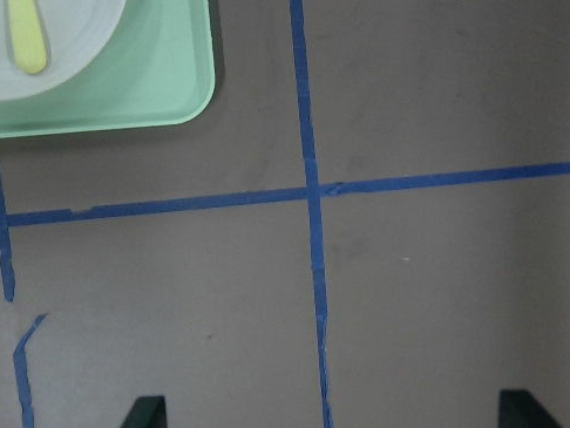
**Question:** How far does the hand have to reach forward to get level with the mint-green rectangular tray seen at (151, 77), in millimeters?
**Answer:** 268

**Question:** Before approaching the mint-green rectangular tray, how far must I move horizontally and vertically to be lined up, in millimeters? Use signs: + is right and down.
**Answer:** (-118, -131)

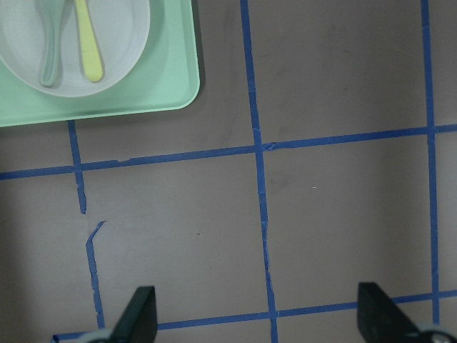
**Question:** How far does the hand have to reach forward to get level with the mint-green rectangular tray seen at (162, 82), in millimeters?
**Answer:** 288

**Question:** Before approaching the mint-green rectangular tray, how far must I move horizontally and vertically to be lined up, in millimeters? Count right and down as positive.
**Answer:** (-103, -146)

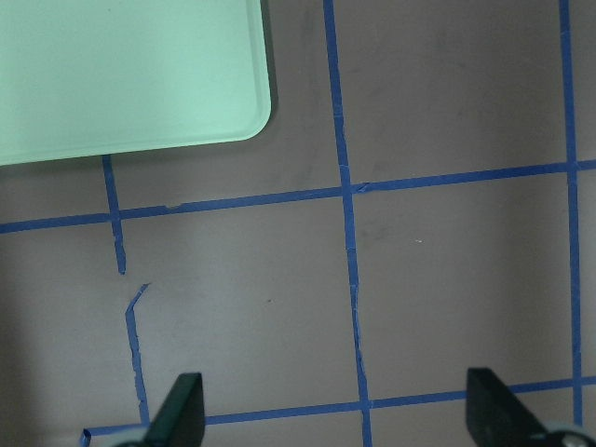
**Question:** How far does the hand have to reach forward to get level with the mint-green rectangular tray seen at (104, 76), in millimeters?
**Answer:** 290

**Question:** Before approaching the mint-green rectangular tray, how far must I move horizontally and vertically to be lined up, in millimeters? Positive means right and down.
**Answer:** (-210, -177)

